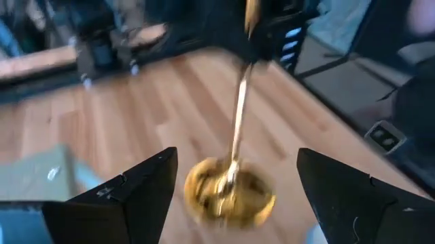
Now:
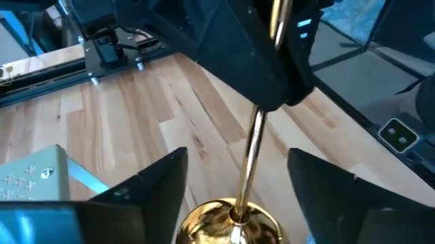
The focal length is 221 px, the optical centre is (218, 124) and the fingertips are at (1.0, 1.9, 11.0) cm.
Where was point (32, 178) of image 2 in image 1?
[38, 179]
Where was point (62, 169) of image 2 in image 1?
[70, 171]
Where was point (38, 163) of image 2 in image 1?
[42, 165]
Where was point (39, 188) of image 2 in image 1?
[47, 189]
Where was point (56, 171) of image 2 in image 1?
[64, 172]
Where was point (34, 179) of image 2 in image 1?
[40, 180]
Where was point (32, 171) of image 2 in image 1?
[37, 172]
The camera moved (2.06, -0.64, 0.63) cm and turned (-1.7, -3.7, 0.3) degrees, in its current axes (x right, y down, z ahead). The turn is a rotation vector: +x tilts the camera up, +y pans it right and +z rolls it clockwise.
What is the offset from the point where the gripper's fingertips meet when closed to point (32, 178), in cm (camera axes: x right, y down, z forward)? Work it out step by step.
Match in image 1: (38, 179)
Lens distortion: small
Without the rotation = (38, 179) rotated by (1.7, 3.7, -0.3) degrees = (62, 170)
Disparity in x = 62 - 32 = 30 px
Pixels from centre = 62 - 218 = -156 px
Depth = (focal length * move right - pixels from centre * move ahead) / disparity = (221 * 2.06 - (-156) * 0.63) / 30 = (455.26 - (-98.28)) / 30 = 553.54 / 30 = 18.5 cm
Right of the camera: about -15.8 cm
Down from the camera: about 4.6 cm
Offset = (right, down, depth) - fingertips = (-15.8, 4.6, 18.5) - (1.0, 1.9, 11.0) = (-16.8, 2.7, 7.5) cm
Between the fingers? no
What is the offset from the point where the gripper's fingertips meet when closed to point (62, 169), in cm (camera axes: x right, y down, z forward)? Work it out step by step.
Match in image 1: (70, 171)
Lens distortion: small
Without the rotation = (70, 171) rotated by (1.7, 3.7, -0.3) degrees = (91, 163)
Disparity in x = 91 - 62 = 29 px
Pixels from centre = 91 - 218 = -127 px
Depth = (focal length * move right - pixels from centre * move ahead) / disparity = (221 * 2.06 - (-127) * 0.63) / 29 = (455.26 - (-80.01)) / 29 = 535.27 / 29 = 18.5 cm
Right of the camera: about -13.3 cm
Down from the camera: about 3.9 cm
Offset = (right, down, depth) - fingertips = (-13.3, 3.9, 18.5) - (1.0, 1.9, 11.0) = (-14.3, 2.0, 7.5) cm
Between the fingers? no
